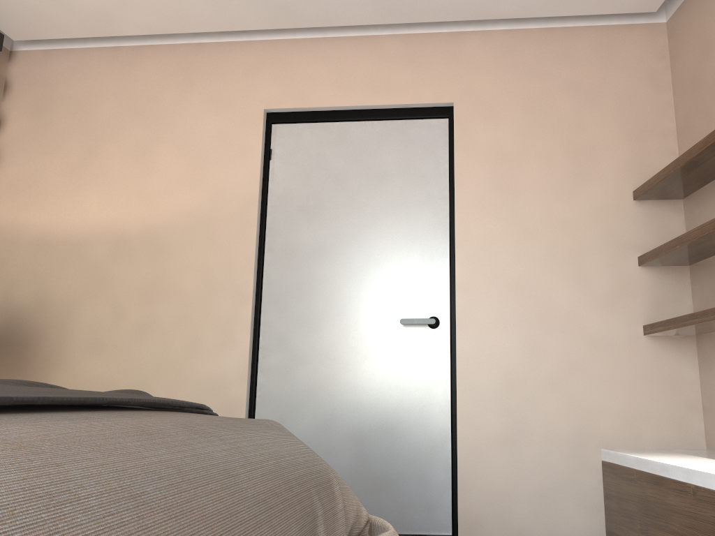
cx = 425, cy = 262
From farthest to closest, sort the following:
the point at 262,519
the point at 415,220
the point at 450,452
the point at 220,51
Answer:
the point at 220,51, the point at 415,220, the point at 450,452, the point at 262,519

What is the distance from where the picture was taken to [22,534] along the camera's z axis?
409 mm

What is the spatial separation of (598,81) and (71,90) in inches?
111

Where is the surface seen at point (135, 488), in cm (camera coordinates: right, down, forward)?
(-27, 21, 57)

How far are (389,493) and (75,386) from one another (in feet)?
5.30

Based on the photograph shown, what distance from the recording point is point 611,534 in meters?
2.61

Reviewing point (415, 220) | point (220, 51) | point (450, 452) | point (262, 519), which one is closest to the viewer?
point (262, 519)

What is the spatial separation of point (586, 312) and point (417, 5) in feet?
5.60

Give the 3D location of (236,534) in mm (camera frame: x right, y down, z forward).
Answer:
(-207, 299, 674)

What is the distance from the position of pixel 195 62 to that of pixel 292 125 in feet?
2.13

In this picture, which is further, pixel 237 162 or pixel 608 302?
pixel 237 162

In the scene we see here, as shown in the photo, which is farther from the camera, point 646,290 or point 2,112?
point 2,112

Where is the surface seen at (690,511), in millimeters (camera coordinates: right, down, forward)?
(860, 808, 1988)

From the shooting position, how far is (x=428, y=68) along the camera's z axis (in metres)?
3.21

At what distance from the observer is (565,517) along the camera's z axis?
2695 mm

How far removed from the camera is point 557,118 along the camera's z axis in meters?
3.10

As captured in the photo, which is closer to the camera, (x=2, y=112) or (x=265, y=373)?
(x=265, y=373)

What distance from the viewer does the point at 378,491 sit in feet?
9.28

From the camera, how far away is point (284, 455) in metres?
1.04

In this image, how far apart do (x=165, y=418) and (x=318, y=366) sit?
6.93ft

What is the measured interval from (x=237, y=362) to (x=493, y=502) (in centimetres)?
136

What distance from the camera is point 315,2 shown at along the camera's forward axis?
3.01 metres

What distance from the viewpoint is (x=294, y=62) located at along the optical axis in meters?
3.28
